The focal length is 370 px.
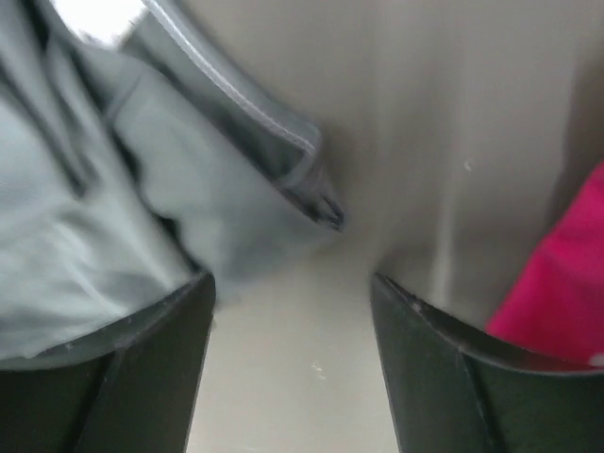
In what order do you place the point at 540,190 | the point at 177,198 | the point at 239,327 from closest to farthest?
the point at 540,190, the point at 177,198, the point at 239,327

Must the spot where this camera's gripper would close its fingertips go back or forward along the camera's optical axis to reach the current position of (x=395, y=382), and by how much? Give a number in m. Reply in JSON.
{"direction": "back", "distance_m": 0.036}

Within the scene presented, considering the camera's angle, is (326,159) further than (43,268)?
No

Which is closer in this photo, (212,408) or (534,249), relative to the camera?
(534,249)

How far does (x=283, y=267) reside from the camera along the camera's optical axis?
0.158 metres

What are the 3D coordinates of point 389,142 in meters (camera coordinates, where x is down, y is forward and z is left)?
(-0.031, 0.130, -0.031)

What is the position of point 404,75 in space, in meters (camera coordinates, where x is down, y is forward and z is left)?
(-0.051, 0.121, -0.034)

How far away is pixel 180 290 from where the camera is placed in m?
0.120

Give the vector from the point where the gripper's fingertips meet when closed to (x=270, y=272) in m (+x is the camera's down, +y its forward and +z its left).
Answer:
(-0.002, 0.010, 0.010)

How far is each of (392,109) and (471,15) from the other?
3.5 centimetres

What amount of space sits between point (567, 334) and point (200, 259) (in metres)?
0.135

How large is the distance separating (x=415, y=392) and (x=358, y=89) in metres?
0.095

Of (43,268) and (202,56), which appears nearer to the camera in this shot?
(202,56)

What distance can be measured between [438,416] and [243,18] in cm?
13.0

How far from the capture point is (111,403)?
0.218 feet

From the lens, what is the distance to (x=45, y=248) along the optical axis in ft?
0.524

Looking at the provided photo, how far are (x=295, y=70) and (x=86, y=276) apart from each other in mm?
126

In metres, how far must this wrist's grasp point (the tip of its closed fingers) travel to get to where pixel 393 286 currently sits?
0.042

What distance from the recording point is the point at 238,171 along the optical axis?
0.140 m

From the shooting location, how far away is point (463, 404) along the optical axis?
6.6 centimetres

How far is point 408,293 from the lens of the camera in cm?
11.6

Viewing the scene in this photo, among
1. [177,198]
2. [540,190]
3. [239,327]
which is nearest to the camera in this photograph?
[540,190]

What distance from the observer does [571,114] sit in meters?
0.116

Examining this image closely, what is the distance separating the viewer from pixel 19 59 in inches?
5.26

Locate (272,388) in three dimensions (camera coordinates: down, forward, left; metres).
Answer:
(0.080, 0.186, 0.015)

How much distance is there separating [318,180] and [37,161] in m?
0.107

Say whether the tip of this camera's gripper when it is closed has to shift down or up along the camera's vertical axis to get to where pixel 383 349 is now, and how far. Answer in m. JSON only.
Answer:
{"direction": "down", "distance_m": 0.021}
